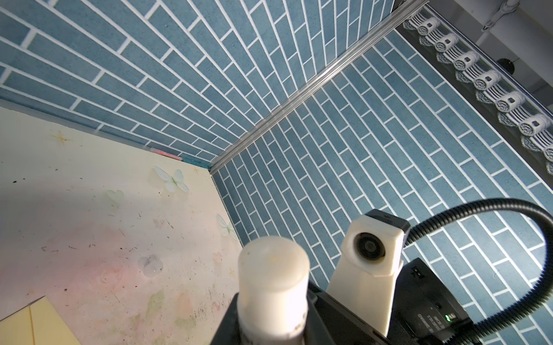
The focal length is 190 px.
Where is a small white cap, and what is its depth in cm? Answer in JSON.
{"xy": [273, 261], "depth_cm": 6.4}
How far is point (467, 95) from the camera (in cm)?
57.1
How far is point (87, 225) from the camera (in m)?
0.34
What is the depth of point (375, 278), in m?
0.14
